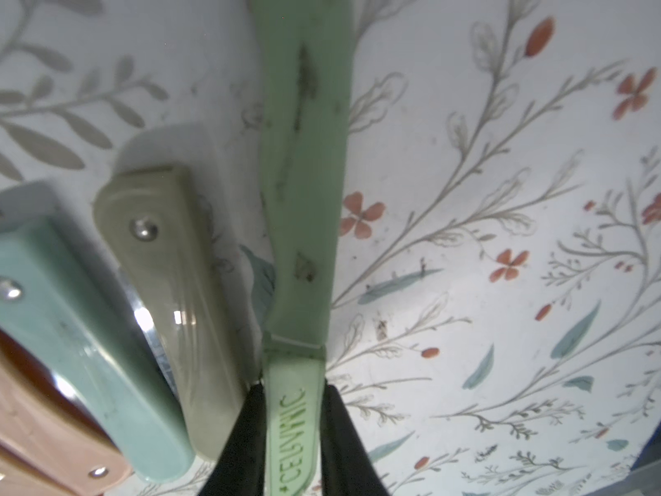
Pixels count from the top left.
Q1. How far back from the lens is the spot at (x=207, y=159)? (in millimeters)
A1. 62 mm

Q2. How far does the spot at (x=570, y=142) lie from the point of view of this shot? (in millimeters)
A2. 91 mm

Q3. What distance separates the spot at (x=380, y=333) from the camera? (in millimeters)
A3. 106 mm

